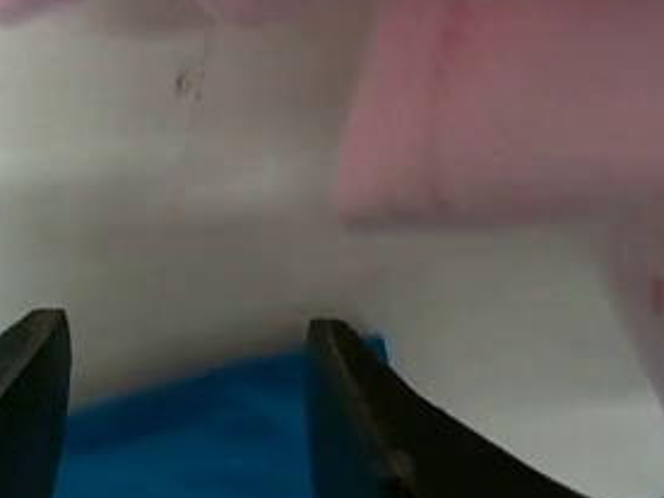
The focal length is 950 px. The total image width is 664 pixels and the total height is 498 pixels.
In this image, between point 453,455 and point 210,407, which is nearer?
point 453,455

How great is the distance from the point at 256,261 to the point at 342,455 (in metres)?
0.061

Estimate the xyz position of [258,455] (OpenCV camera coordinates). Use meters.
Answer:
(-0.014, 0.039, 0.178)

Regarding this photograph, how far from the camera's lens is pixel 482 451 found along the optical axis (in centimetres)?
9.6

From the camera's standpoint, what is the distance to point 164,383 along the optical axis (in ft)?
0.553

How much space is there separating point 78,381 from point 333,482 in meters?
0.064

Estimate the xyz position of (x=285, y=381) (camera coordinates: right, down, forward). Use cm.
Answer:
(-0.9, 2.4, 17.4)

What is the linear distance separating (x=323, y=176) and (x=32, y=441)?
68mm

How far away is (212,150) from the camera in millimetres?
158

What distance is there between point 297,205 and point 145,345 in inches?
1.44

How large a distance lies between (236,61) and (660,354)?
0.336ft

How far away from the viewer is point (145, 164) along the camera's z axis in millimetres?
156

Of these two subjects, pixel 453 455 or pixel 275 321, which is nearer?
pixel 453 455

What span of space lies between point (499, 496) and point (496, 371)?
0.340 feet

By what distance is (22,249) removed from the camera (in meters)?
0.155

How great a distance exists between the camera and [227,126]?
0.157 m

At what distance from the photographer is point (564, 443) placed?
7.58 inches

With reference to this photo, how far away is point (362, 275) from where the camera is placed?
0.171m

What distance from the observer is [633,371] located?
19.2cm

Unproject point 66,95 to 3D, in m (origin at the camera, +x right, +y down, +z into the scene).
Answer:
(-0.043, -0.025, 0.149)
